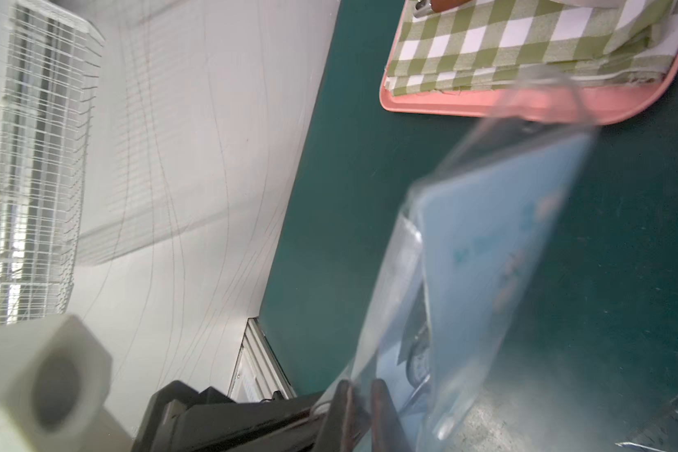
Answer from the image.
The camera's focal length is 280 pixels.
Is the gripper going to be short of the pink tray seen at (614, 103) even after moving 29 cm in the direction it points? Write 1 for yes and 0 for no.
0
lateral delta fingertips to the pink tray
20.0 cm right
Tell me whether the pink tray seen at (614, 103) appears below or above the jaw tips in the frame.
Above
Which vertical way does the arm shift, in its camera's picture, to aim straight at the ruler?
Down
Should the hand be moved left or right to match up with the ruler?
Right
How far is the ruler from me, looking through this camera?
17.7 cm
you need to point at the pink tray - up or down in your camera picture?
Up
